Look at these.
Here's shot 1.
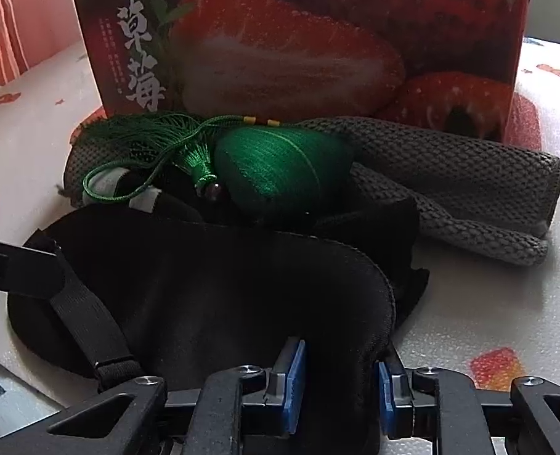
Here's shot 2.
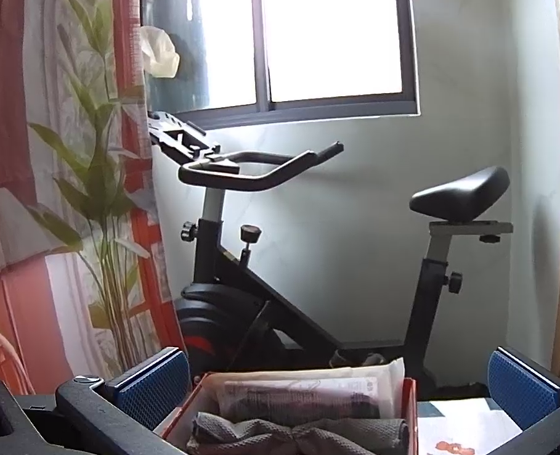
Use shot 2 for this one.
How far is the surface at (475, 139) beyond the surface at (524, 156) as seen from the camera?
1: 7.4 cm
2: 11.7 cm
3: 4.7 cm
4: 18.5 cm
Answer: 4
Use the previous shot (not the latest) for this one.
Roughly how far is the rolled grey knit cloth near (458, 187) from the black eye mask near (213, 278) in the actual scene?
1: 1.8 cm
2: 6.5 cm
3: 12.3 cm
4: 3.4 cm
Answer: 3
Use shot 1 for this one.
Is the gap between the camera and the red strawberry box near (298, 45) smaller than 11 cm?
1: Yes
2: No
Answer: 2
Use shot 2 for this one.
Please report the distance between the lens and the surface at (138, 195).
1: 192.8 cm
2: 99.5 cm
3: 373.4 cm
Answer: 2
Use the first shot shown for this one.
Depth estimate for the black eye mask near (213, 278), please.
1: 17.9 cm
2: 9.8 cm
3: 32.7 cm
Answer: 1
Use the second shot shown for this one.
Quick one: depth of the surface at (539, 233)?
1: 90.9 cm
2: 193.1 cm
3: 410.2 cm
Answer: 1
